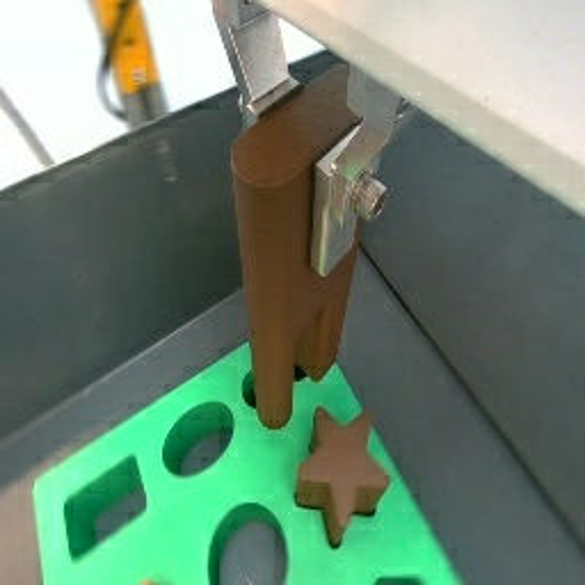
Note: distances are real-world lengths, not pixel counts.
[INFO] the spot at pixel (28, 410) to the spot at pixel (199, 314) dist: 164 millimeters
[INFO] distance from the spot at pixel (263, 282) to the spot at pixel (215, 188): 209 millimeters
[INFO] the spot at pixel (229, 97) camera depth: 303 millimeters
